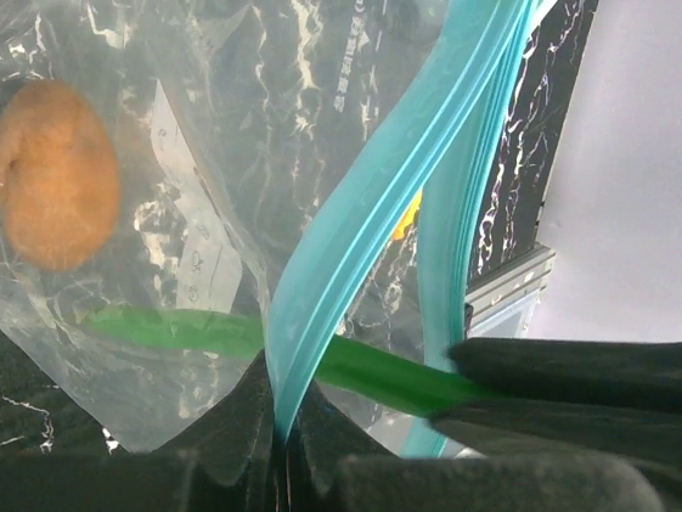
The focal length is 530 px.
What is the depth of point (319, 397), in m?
0.107
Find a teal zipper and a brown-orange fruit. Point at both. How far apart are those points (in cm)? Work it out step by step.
Teal zipper: at (378, 195), depth ≈ 10.0 cm
Brown-orange fruit: at (54, 173), depth ≈ 28.0 cm
Offset in the image plane ≈ 15.0 cm
Depth offset = 28.0 - 10.0 = 18.0 cm
Straight-line distance = √(offset in the image plane² + depth offset²) = √(15.0² + 18.0²) = 23.4 cm
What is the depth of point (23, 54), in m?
0.261
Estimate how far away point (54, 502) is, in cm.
3.1
